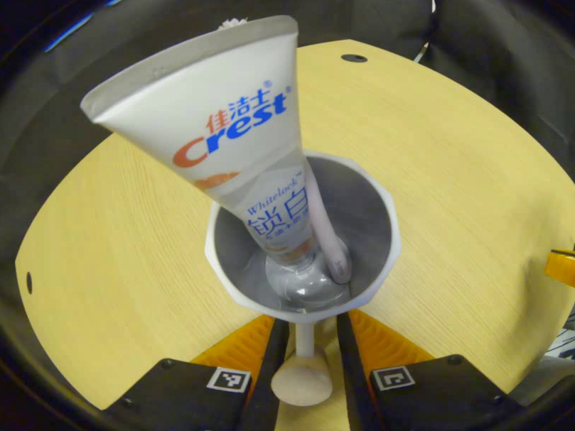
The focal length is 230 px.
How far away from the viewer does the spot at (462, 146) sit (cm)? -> 24.5 cm
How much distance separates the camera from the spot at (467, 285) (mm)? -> 168 mm
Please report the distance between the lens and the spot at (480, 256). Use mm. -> 177 mm
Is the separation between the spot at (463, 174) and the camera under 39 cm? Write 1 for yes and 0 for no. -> 1
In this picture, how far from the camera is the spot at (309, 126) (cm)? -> 28.2 cm
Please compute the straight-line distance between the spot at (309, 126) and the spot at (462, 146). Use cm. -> 23.2 cm
